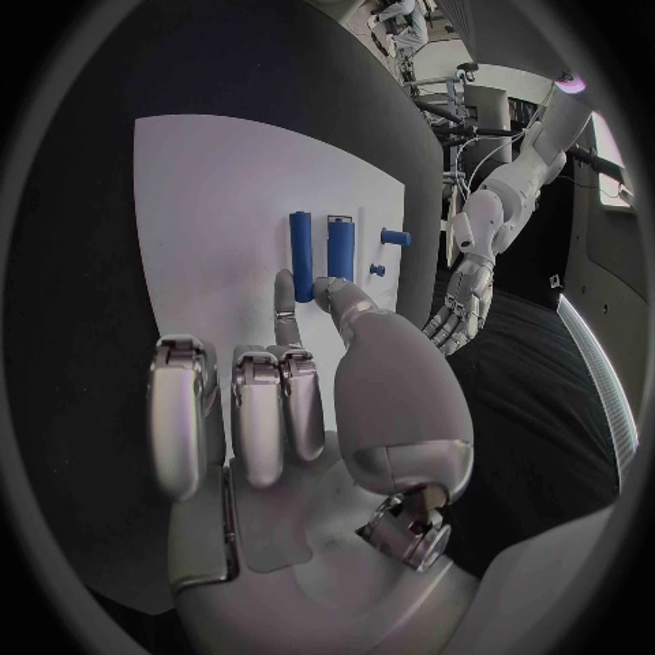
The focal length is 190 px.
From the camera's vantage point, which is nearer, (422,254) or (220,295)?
(220,295)

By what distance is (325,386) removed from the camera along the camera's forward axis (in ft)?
0.784

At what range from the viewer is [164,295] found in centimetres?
9.4

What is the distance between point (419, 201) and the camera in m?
0.377

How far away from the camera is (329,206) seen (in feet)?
0.590

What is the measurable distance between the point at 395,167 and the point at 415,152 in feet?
0.451

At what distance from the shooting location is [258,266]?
0.466 ft

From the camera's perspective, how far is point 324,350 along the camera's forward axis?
0.224 meters

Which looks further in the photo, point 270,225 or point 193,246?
point 270,225

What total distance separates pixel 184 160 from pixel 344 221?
0.482 ft

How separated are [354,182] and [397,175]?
0.153 metres

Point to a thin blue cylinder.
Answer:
[300,254]

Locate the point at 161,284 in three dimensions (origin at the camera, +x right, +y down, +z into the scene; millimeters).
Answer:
(-106, -22, 91)

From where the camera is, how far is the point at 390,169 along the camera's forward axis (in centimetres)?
25.8

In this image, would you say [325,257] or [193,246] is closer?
[193,246]

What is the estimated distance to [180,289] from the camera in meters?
0.102

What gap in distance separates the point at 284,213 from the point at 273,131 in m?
0.060

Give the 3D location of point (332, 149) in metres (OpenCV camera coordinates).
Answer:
(0.009, -0.153, 0.163)
